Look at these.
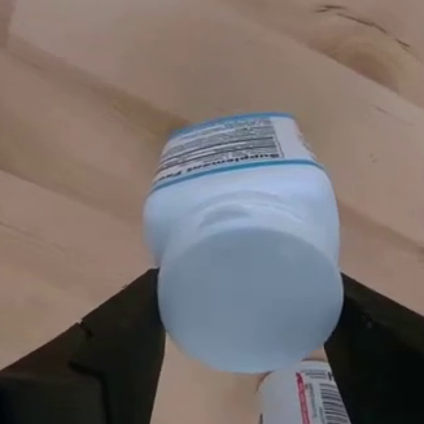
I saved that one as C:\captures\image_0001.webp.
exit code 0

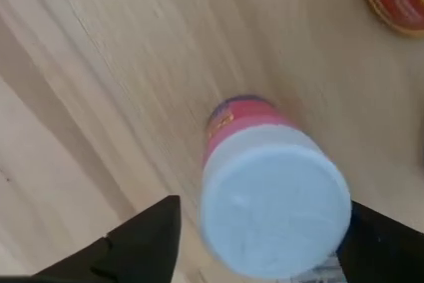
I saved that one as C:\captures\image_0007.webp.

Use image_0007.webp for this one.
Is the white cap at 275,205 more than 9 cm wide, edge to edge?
No
